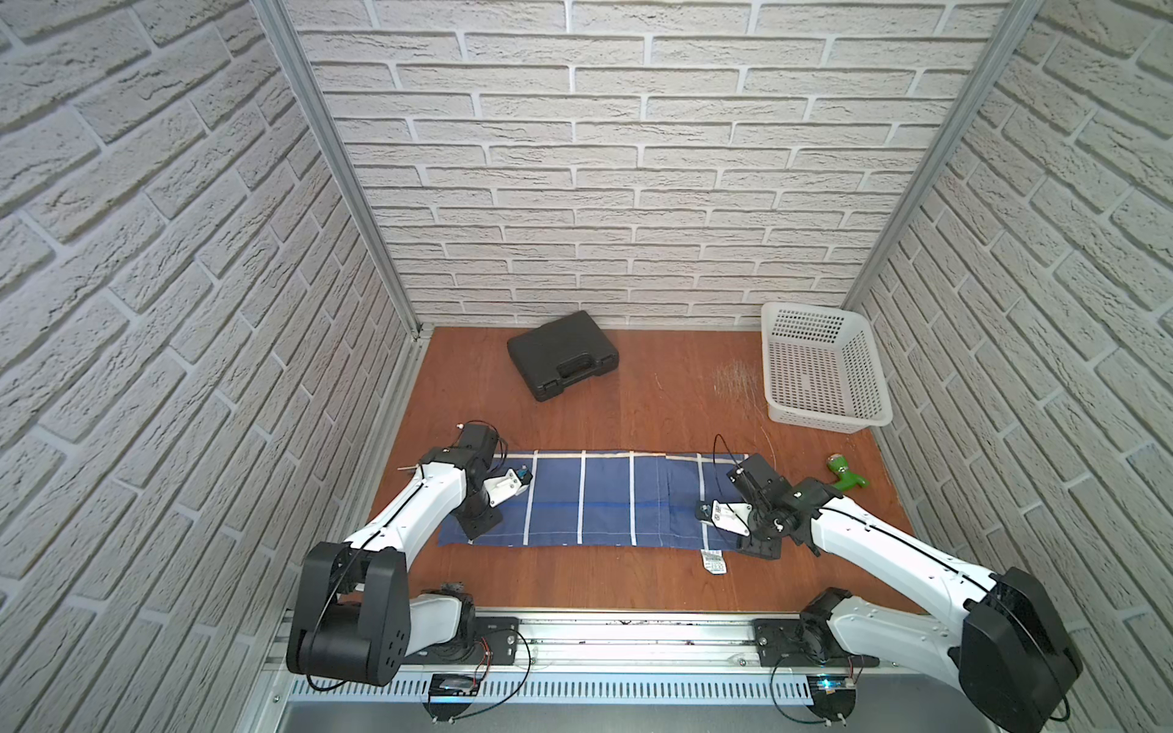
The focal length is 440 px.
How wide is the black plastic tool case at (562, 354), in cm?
24.8
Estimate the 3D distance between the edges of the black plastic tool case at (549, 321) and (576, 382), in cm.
19.4
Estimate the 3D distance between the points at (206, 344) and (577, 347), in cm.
71.4
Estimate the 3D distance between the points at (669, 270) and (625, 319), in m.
0.195
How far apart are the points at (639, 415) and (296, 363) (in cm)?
69.9
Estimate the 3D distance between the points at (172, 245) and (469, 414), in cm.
60.9
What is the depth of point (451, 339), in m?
1.216
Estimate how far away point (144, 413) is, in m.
0.524
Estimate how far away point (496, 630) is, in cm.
76.1
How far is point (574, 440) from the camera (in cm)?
101.5
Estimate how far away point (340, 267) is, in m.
0.928
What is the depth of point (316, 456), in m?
0.853
